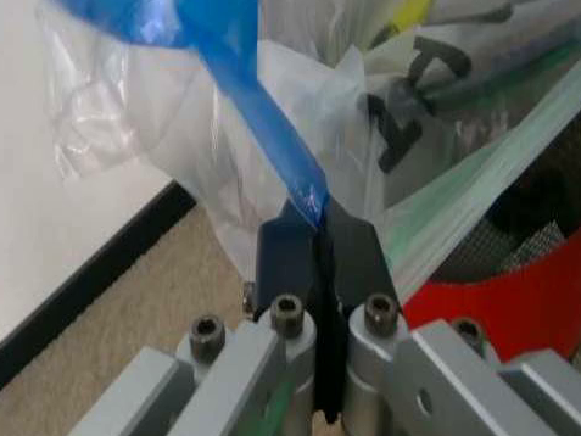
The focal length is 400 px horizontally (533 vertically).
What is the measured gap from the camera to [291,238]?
0.109 metres

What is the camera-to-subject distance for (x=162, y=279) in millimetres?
568

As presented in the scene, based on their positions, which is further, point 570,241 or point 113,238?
point 113,238

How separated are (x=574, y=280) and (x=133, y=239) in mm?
545

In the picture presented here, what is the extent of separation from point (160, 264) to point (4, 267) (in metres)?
0.207

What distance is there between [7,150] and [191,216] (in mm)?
250

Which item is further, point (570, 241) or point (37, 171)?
point (37, 171)

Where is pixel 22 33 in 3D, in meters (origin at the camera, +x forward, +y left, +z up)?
(0.433, 0.306, 0.158)

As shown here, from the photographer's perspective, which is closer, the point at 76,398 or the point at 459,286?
the point at 459,286

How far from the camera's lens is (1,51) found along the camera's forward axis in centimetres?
43.0

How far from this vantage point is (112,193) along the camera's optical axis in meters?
0.556

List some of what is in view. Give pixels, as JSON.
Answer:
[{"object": "bag", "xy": [289, 111]}]

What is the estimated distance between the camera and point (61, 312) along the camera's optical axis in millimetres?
588

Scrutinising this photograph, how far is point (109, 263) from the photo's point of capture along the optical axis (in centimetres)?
59.5

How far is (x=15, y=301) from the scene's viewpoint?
0.548 m

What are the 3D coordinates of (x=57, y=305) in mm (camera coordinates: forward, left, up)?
(581, 350, -98)

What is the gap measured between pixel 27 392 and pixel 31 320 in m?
0.077

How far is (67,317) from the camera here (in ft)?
1.953
